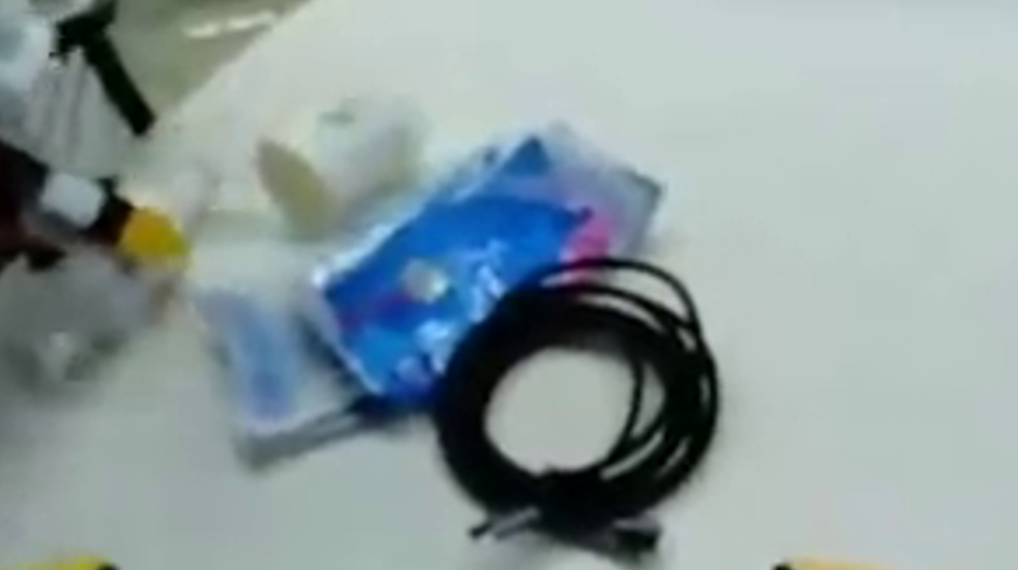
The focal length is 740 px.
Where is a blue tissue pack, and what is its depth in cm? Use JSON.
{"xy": [529, 208], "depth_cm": 33.6}
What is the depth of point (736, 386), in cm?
25.5
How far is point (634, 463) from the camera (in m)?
0.239
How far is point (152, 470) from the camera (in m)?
0.326
